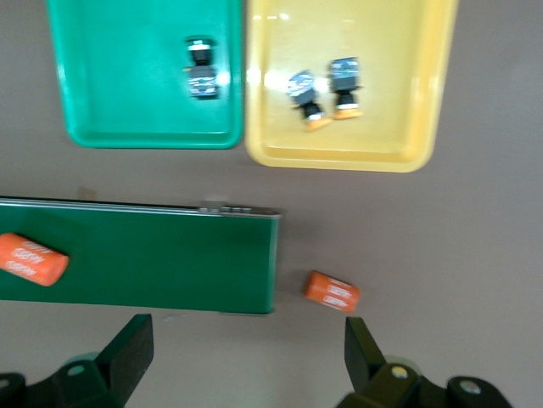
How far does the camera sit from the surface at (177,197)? 51.6 centimetres
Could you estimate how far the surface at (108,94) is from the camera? 47.5 centimetres
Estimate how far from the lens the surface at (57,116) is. 48.4 centimetres
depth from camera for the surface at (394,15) 44.5 centimetres
